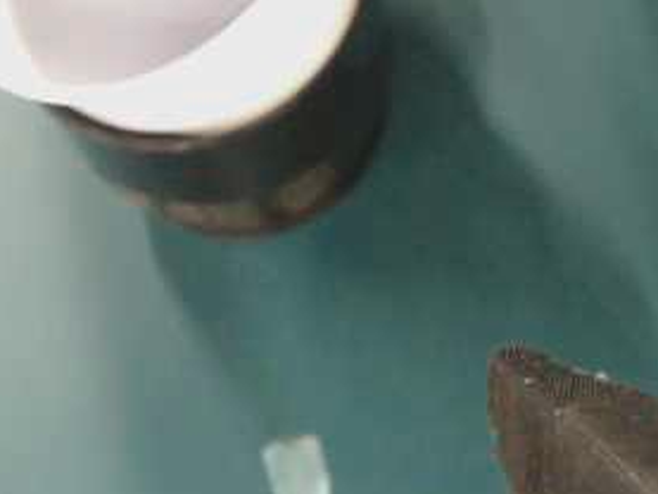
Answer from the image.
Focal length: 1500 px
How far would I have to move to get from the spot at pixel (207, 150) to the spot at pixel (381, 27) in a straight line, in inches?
2 in
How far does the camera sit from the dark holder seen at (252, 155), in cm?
29 cm
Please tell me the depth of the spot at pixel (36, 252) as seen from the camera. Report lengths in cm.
34 cm
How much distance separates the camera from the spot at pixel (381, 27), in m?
0.31 m
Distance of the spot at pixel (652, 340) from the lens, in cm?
31 cm
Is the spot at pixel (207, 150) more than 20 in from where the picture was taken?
no
